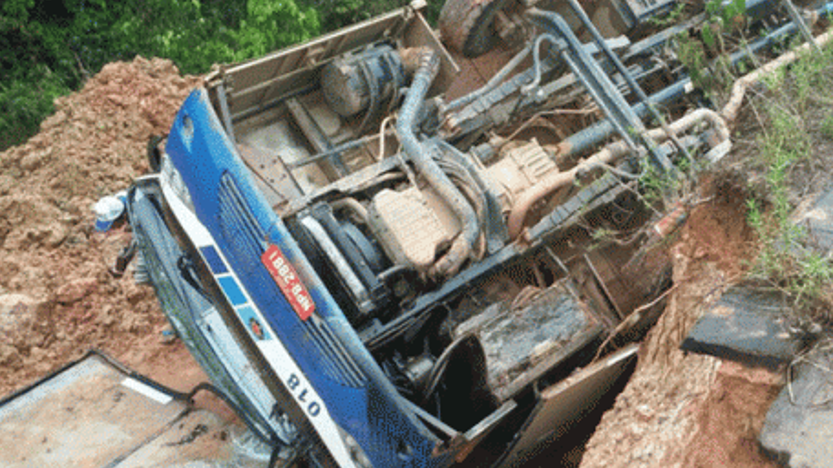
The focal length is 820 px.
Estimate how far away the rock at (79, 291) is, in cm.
649.2
